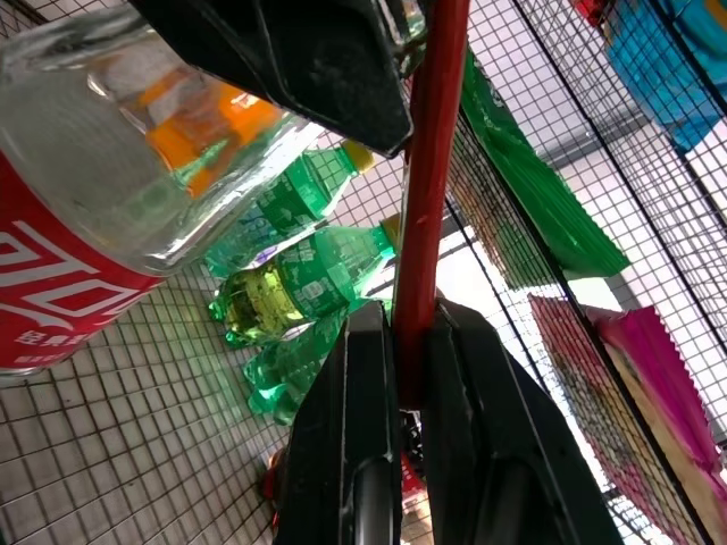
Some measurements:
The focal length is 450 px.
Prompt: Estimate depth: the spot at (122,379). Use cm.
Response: 22.0 centimeters, roughly.

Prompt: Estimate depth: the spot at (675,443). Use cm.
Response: Somewhere near 18.2 centimeters.

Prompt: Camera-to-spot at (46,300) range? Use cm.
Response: The camera is 10.7 centimeters from the spot at (46,300).

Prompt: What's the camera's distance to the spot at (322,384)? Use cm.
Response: Approximately 7.1 centimeters.

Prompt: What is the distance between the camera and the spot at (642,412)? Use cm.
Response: I'd estimate 19.0 centimeters.

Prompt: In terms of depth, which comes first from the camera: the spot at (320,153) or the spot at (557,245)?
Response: It's the spot at (557,245).

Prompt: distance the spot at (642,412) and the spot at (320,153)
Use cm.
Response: Straight line: 26.6 centimeters.

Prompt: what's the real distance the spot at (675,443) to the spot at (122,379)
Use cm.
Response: 24.8 centimeters or so.

